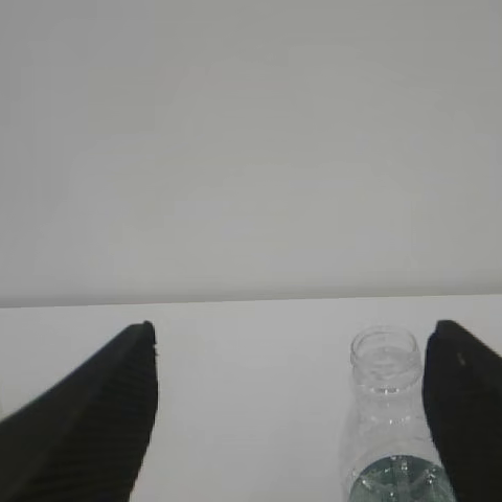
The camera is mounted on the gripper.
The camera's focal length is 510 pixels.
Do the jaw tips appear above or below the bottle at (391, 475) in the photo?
Above.

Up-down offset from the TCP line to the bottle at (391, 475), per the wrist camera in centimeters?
11.6 centimeters down.

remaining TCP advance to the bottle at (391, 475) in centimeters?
6.0 centimeters.

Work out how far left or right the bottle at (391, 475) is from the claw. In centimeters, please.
4.7 centimeters right.

